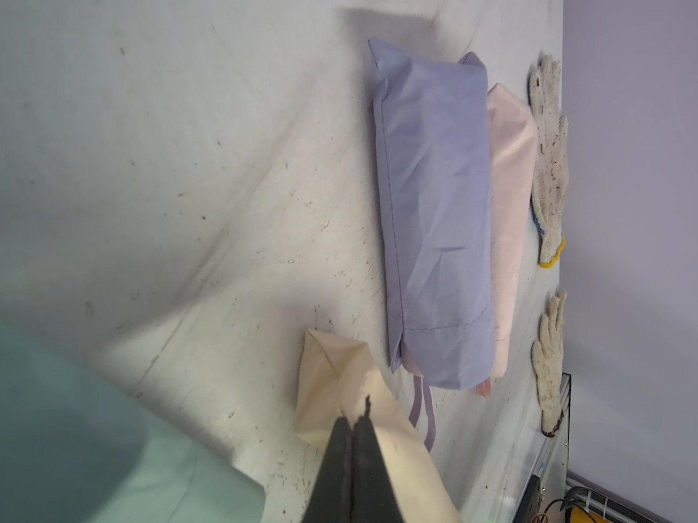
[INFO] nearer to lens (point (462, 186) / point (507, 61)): Point (462, 186).
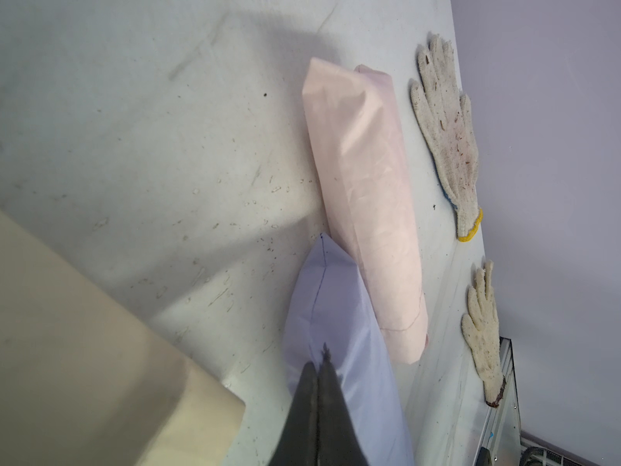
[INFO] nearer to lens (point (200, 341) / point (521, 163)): Point (200, 341).
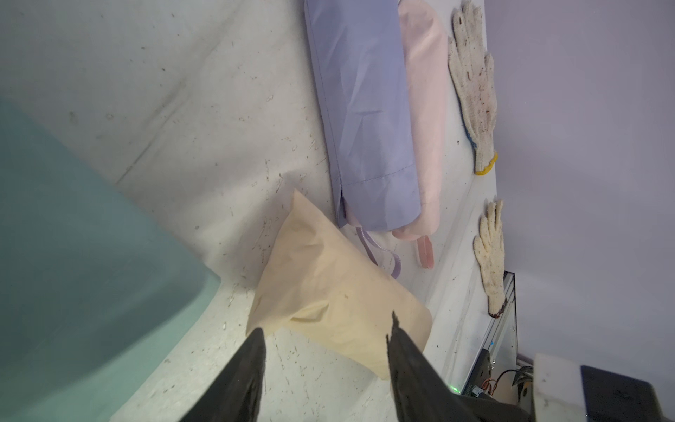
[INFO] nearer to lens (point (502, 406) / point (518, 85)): Point (502, 406).
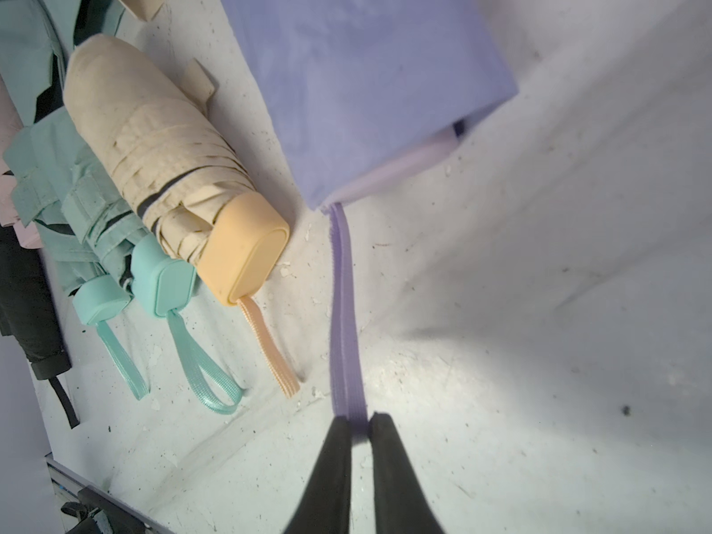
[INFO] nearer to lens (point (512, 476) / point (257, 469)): Point (512, 476).
